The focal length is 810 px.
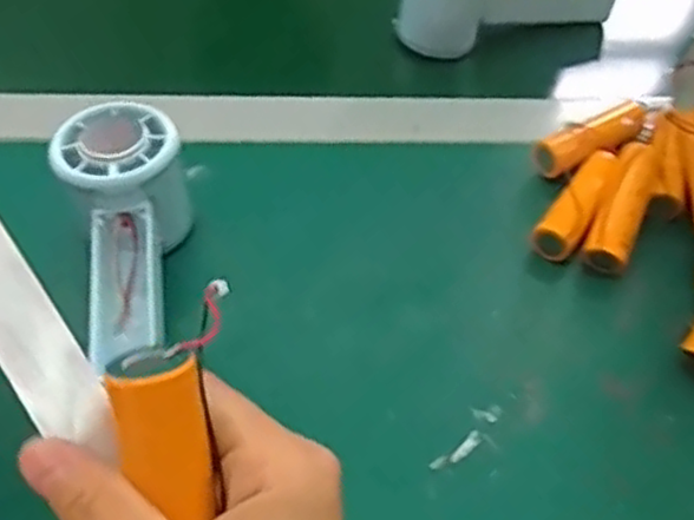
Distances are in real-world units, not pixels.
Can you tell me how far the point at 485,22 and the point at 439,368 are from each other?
0.853ft

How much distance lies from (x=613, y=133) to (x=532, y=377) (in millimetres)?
154

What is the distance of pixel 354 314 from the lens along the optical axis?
40.5cm

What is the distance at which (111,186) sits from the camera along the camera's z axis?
0.375 m

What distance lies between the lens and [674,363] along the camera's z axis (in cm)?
38.0

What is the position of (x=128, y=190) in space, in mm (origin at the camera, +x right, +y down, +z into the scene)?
(-99, -32, 378)

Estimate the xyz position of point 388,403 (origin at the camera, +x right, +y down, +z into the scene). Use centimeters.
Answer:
(1.9, 6.6, 36.8)

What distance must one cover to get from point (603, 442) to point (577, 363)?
0.135 ft

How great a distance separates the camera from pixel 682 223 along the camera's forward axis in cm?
42.8

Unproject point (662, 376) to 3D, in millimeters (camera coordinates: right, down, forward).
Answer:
(150, 56, 376)

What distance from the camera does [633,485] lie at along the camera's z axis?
34.1 centimetres

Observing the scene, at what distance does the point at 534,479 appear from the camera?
0.340 m

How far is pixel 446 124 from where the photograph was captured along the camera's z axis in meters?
0.497

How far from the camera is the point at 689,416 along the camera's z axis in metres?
0.363

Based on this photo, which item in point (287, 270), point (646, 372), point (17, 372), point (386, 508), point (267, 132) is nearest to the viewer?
point (17, 372)

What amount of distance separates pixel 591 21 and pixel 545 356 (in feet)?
0.949

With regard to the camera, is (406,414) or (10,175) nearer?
(406,414)

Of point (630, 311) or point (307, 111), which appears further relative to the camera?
point (307, 111)

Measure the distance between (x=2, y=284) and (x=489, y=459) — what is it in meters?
0.208

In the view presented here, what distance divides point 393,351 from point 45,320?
0.607 feet

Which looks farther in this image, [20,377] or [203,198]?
[203,198]

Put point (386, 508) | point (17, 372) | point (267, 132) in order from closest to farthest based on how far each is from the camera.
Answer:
point (17, 372) < point (386, 508) < point (267, 132)

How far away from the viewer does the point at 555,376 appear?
37.3cm
